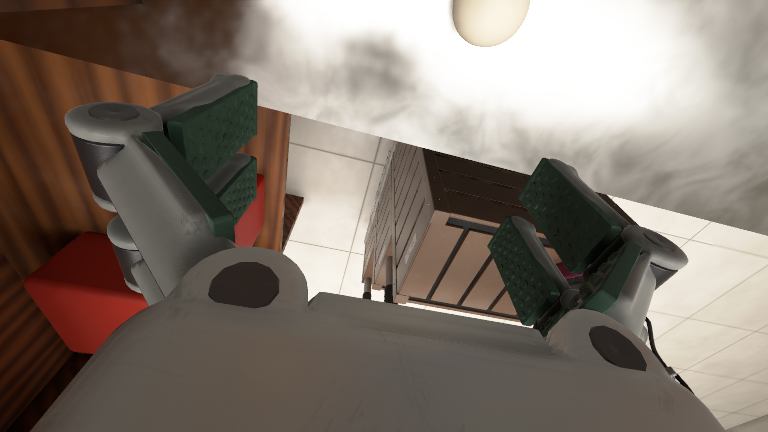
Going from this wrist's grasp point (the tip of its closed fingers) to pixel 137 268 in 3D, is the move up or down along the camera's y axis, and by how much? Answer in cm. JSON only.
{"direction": "down", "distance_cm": 3.0}

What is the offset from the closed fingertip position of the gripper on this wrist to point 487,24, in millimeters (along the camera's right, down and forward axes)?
(74, -126, 94)

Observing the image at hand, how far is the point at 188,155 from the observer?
7.4 cm

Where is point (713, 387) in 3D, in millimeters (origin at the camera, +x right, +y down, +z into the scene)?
(2997, 1560, 2714)

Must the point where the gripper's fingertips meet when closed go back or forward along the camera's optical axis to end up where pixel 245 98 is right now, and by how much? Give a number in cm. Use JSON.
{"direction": "back", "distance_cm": 2.9}

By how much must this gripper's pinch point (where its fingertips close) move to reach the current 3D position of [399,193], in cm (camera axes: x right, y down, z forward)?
(4.1, -4.9, 73.7)

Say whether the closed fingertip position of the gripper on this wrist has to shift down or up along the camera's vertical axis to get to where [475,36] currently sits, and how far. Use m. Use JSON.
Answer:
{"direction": "up", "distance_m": 0.123}

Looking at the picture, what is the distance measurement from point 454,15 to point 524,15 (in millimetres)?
52

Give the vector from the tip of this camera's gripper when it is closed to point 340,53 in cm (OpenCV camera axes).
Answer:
(-4.3, -13.2, 14.5)

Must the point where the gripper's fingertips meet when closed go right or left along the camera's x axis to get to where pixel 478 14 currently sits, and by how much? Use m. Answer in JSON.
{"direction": "right", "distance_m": 0.066}

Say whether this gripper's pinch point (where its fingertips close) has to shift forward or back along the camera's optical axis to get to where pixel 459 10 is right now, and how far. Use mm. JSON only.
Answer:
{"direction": "forward", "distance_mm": 100}

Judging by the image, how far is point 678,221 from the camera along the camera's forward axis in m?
1.577

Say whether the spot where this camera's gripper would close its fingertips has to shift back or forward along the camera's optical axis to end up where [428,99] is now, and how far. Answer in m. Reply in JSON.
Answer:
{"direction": "forward", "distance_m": 0.168}

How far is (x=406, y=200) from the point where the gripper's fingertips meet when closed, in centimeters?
62.2

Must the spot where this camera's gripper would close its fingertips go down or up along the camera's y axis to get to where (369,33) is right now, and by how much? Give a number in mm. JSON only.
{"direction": "up", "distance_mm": 144}

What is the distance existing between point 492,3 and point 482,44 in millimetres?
29

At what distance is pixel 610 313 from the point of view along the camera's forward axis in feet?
0.198

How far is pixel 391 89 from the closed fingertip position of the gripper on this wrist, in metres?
0.195

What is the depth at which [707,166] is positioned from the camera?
336 mm

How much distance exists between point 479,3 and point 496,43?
35mm
